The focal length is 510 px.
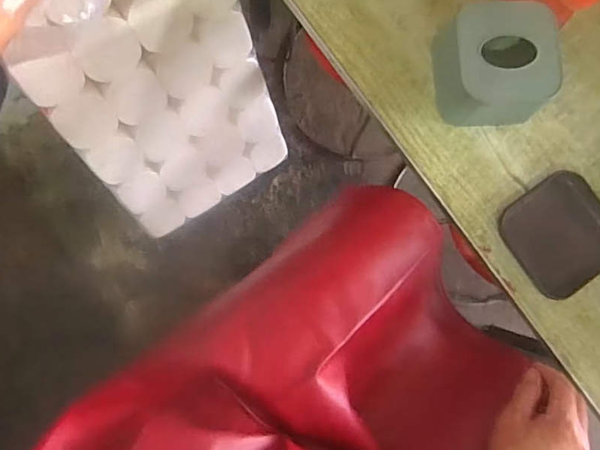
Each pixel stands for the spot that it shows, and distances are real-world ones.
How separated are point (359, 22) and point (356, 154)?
461mm

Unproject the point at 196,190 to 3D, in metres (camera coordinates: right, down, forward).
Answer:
(-0.182, -0.063, 0.909)

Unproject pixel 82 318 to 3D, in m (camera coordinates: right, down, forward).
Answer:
(-0.406, 0.174, 0.978)

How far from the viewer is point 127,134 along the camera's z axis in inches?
29.56

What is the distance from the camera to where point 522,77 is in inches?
20.29

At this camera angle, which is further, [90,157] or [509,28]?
[90,157]

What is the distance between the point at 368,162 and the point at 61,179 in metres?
0.598

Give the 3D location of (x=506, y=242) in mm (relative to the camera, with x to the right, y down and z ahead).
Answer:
(227, 18, 553)

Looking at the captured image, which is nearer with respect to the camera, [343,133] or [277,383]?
[277,383]

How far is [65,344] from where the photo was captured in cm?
97.4

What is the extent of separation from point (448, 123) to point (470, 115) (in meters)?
0.034

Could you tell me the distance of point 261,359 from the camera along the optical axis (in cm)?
47.1

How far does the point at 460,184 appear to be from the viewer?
1.874 feet

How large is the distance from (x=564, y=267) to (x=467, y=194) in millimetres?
134

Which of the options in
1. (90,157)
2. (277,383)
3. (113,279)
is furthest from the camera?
(113,279)

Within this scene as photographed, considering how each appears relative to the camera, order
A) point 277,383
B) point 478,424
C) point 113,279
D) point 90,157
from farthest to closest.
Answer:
point 113,279, point 90,157, point 478,424, point 277,383

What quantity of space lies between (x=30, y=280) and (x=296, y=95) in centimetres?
62.2

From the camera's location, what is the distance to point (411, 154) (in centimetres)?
57.3

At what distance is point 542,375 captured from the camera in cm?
52.4

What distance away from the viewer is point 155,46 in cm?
67.9

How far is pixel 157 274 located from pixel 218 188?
20.7 centimetres

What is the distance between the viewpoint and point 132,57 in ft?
2.198

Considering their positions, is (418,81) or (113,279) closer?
(418,81)
